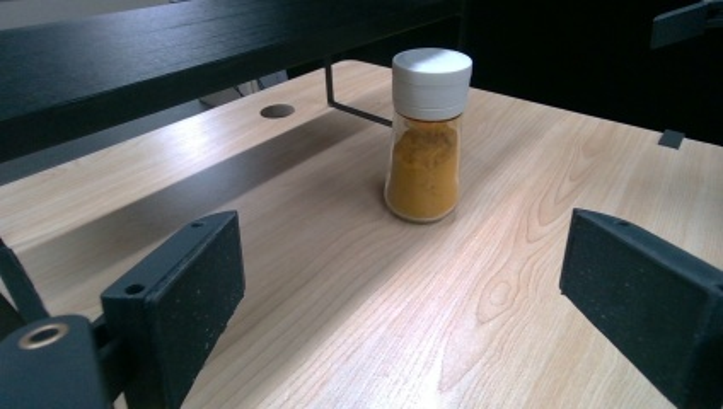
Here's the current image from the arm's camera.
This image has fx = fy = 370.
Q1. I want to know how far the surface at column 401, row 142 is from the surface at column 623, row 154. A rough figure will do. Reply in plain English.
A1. The surface at column 401, row 142 and the surface at column 623, row 154 sit about 32 cm from each other.

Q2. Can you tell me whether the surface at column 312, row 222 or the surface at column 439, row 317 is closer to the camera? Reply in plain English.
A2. The nearer to the camera, of the surface at column 312, row 222 and the surface at column 439, row 317, is the surface at column 439, row 317.

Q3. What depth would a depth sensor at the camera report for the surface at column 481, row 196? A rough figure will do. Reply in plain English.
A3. Along the camera's viewing axis, the surface at column 481, row 196 is 40 cm out.

